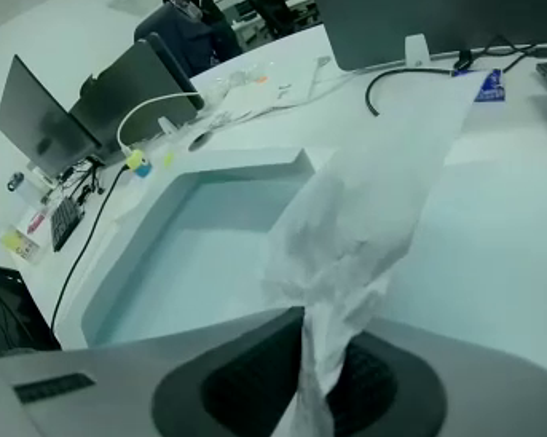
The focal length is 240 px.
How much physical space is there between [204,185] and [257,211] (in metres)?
0.117

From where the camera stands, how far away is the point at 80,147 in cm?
66.2

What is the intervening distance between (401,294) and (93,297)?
0.331 m

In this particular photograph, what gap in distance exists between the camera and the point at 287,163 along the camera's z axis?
0.234m

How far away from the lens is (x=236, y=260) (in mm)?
265

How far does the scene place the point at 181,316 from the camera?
0.838ft

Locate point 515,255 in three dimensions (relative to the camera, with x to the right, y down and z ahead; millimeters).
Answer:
(184, 36, 133)

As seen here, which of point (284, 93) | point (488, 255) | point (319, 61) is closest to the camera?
point (488, 255)

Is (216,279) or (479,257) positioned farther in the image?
(216,279)

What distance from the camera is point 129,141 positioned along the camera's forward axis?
0.789 metres

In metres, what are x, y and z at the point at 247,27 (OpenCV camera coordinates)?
(-0.360, -2.213, 2.325)

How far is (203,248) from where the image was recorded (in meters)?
0.302

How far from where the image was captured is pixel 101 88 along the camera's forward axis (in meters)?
0.593

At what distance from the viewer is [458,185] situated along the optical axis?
0.186 m

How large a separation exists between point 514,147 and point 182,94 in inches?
26.30

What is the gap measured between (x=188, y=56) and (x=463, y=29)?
1370mm

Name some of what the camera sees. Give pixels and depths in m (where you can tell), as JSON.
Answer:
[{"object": "tray", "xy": [198, 238], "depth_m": 0.317}, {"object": "paper", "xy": [348, 204]}]

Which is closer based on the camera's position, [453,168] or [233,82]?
[453,168]
